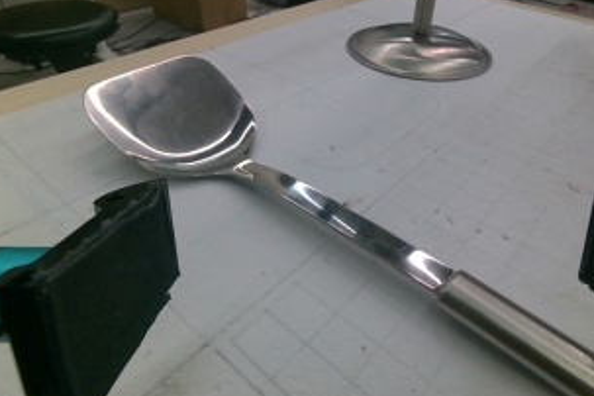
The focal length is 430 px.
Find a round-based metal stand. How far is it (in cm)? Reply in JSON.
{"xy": [416, 51], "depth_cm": 42.5}
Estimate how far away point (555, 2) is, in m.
3.217
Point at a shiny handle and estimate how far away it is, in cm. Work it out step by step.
Position in the image: (593, 383)
Endpoints: (542, 376), (566, 338)
Apparent span = √((566 - 542)² + (376 - 338)²) = 45 px
Physical span ≈ 1.8 cm
Depth = focal length · physical span / apparent span = 430 · 1.8 / 45 = 17.2 cm
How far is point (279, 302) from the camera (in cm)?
19.1
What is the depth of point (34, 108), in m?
0.317
